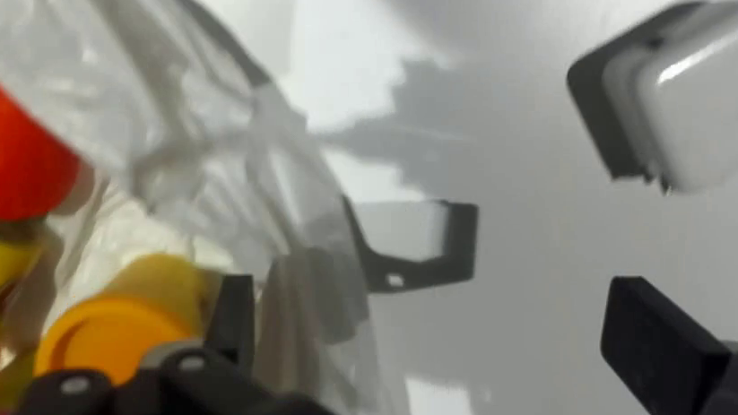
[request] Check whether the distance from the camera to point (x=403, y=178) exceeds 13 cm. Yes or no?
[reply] yes
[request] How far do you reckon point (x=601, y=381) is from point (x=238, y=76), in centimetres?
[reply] Best guess: 18.0 cm.
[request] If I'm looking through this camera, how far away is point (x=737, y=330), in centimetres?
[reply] Somewhere near 25.7 cm.
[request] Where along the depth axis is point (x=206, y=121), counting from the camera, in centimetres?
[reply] 17.6 cm or so.
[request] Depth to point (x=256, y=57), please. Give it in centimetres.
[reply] It's about 21.9 cm away.
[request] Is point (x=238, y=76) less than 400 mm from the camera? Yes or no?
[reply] yes
